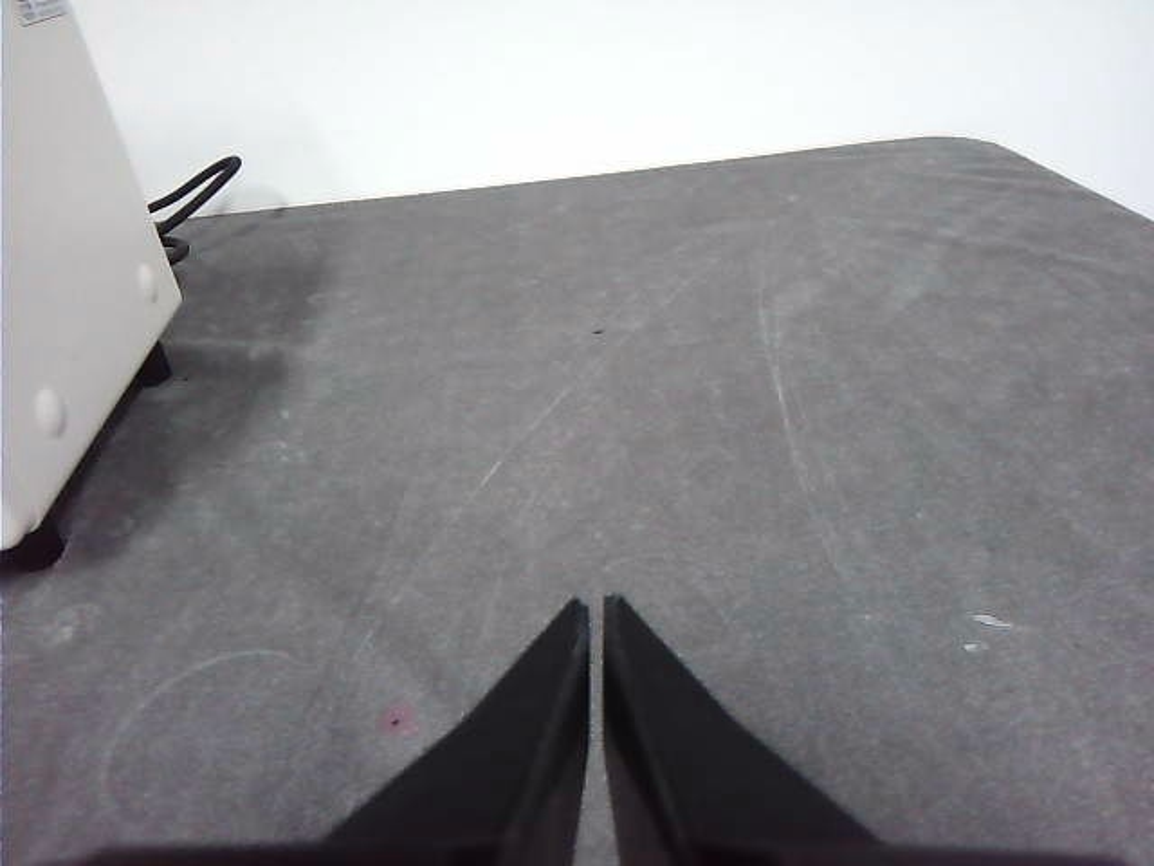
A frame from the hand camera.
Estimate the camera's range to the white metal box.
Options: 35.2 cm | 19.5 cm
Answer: 35.2 cm
